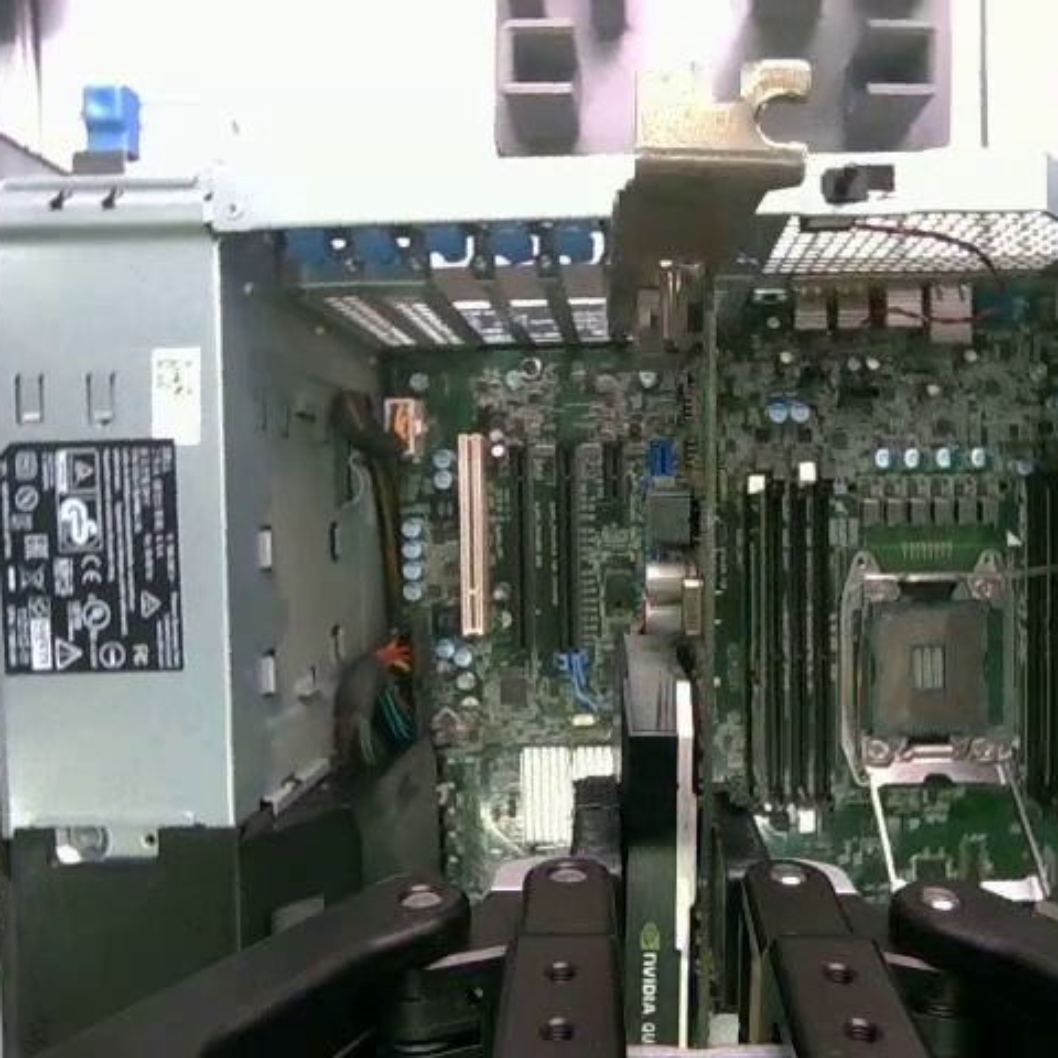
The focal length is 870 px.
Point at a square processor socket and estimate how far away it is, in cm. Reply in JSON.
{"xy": [929, 693], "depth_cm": 38.0}
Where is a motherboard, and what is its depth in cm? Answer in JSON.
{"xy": [900, 461], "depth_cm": 37.8}
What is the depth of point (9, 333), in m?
0.237
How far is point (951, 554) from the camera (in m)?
0.379
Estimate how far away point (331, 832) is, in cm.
26.5
